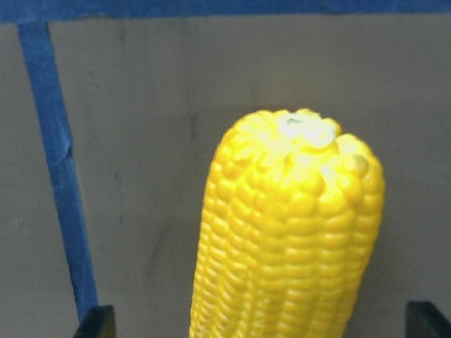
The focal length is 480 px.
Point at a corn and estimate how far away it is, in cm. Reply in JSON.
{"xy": [293, 199], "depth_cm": 11.7}
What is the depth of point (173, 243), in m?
0.181
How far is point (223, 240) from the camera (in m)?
0.131
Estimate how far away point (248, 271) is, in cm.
12.7
